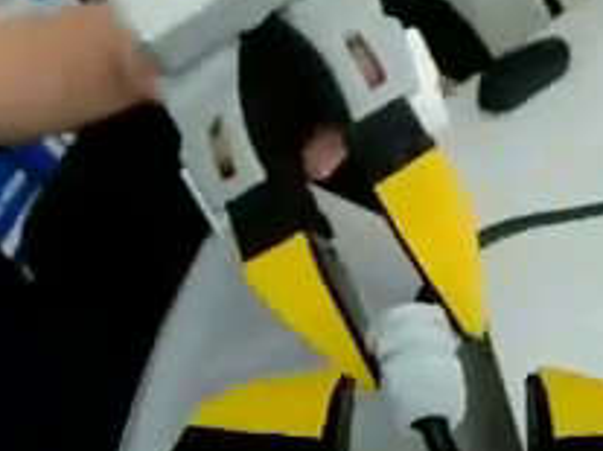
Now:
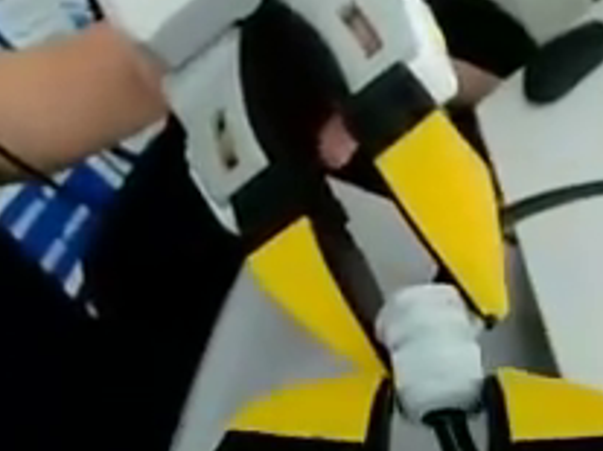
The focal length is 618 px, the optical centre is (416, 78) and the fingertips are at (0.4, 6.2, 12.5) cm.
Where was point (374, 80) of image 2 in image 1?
[376, 111]
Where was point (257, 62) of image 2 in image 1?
[255, 74]
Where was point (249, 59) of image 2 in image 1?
[247, 70]
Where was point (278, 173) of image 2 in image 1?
[274, 185]
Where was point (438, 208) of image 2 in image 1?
[429, 233]
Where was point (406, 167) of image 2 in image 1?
[402, 194]
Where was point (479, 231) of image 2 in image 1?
[464, 256]
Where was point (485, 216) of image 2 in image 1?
[469, 242]
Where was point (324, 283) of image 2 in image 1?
[320, 296]
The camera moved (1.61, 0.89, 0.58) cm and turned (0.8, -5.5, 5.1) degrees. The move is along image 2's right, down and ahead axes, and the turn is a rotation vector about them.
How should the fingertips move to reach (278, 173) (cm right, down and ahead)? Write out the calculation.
Same point in image 1: (274, 185)
Lens distortion: small
With the camera's turn undone = (274, 185) rotated by (-0.8, 5.5, -5.1) degrees = (345, 202)
Parallax in x = 345 - 278 = 67 px
Pixels from centre = 345 - 416 = -71 px
Depth = (focal length · move right - pixels from centre · move ahead) / parallax = (618 · 1.61 - (-71) · 0.58) / 67 = (994.98 - (-41.18)) / 67 = 1036.16 / 67 = 15.5 cm
Right of the camera = (x - centre x) · depth / focal length = (278 - 416) · 15.5 / 618 = -3.5 cm
Down from the camera = (y - centre y) · depth / focal length = (173 - 78) · 15.5 / 618 = 2.4 cm
Offset = (right, down, depth) - fingertips = (-3.5, 2.4, 15.5) - (0.4, 6.2, 12.5) = (-3.9, -3.8, 3.0) cm
Would the fingertips close on that exact spot? no
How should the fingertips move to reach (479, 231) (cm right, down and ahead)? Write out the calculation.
Same point in image 1: (464, 256)
Lens distortion: small
With the camera's turn undone = (464, 256) rotated by (-0.8, 5.5, -5.1) degrees = (541, 260)
Parallax in x = 541 - 479 = 62 px
Pixels from centre = 541 - 416 = 125 px
Depth = (focal length · move right - pixels from centre · move ahead) / parallax = (618 · 1.61 - 125 · 0.58) / 62 = (994.98 - 72.5) / 62 = 922.48 / 62 = 14.9 cm
Right of the camera = (x - centre x) · depth / focal length = (479 - 416) · 14.9 / 618 = 1.5 cm
Down from the camera = (y - centre y) · depth / focal length = (231 - 78) · 14.9 / 618 = 3.7 cm
Offset = (right, down, depth) - fingertips = (1.5, 3.7, 14.9) - (0.4, 6.2, 12.5) = (1.1, -2.5, 2.4) cm
Would the fingertips close on that exact spot? no
